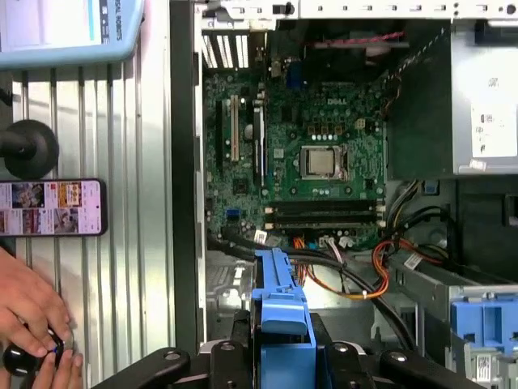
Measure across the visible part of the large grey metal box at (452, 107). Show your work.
Real span ≈ 14.0 cm
Opposite edges: (452, 26), (452, 176)
Span in pixels = 176 − 26 = 150 px
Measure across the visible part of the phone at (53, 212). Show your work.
Real span ≈ 7.6 cm
Opposite edges: (53, 180), (54, 236)
Span in pixels = √((54 − 53)² + (236 − 180)²) = 56 px
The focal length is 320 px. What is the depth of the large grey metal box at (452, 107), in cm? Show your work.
Depth = focal length × real span ÷ span in pixels = 320 × 14.0 ÷ 150 = 29.9 cm
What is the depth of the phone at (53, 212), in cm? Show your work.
Depth = focal length × real span ÷ span in pixels = 320 × 7.6 ÷ 56 = 43.4 cm
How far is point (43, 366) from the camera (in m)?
0.399
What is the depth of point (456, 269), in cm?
39.5
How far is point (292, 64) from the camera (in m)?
0.401
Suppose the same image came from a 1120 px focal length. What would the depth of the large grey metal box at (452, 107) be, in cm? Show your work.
Depth = focal length × real span ÷ span in pixels = 1120 × 14.0 ÷ 150 = 104.5 cm
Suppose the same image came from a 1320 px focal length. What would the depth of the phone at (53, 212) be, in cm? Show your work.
Depth = focal length × real span ÷ span in pixels = 1320 × 7.6 ÷ 56 = 179.1 cm
